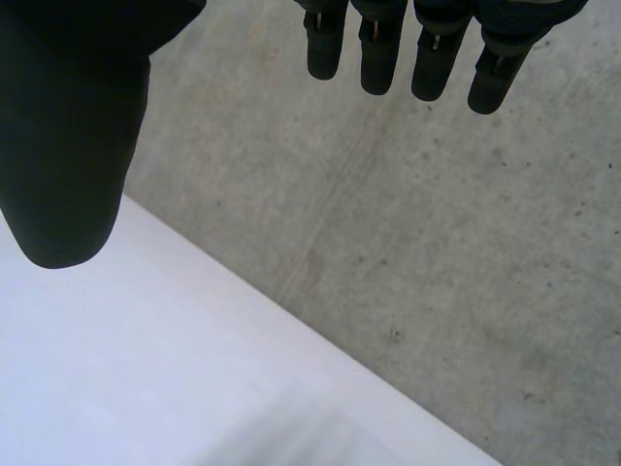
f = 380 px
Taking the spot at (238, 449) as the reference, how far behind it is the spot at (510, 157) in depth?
24.5 centimetres
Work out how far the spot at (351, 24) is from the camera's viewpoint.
68.3 centimetres
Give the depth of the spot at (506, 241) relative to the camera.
57.0 centimetres
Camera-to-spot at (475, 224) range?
58.8 centimetres
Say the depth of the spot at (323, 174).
69.0 centimetres
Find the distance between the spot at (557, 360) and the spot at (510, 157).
30.0 centimetres
